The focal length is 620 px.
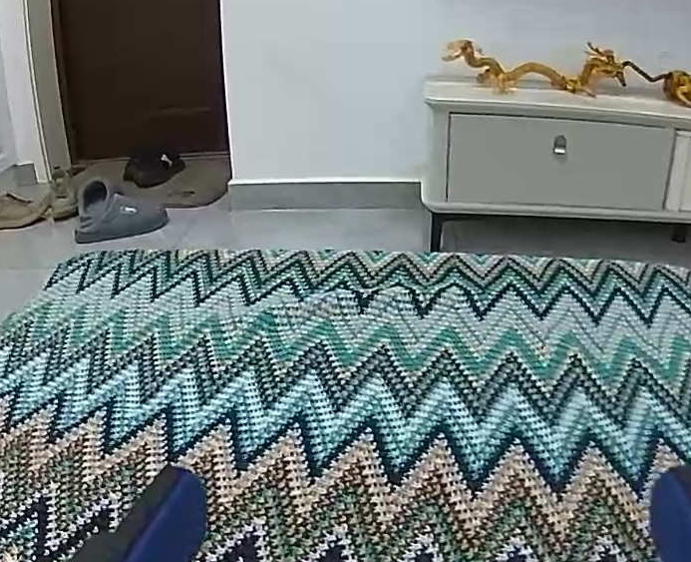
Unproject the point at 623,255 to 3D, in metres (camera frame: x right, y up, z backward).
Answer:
(0.746, 0.074, -1.531)

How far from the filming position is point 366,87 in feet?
5.624

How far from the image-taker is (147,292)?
0.494 metres

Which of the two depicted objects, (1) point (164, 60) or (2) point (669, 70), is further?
(1) point (164, 60)

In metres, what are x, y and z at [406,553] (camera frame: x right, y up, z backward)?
(0.025, -0.125, -0.262)

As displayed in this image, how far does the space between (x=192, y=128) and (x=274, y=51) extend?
0.865 m

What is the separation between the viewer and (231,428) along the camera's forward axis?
34.7 cm

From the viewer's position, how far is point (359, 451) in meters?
0.323

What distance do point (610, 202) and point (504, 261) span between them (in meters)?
1.135

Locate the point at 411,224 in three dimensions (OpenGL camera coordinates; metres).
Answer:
(0.190, 0.166, -1.773)

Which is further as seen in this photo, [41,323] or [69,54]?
[69,54]

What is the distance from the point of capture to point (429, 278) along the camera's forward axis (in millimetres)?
485

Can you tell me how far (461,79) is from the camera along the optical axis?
159.2 cm

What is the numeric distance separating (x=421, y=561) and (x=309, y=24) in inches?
64.42

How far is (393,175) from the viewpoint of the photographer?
72.51 inches

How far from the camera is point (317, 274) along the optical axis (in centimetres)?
50.3

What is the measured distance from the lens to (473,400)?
0.354m

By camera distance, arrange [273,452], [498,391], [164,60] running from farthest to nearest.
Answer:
1. [164,60]
2. [498,391]
3. [273,452]

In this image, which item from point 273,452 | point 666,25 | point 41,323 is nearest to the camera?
point 273,452

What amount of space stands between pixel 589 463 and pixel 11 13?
2621 mm

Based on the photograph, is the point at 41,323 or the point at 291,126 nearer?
the point at 41,323

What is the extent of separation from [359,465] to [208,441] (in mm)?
90

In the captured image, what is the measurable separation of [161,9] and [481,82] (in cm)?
142.4
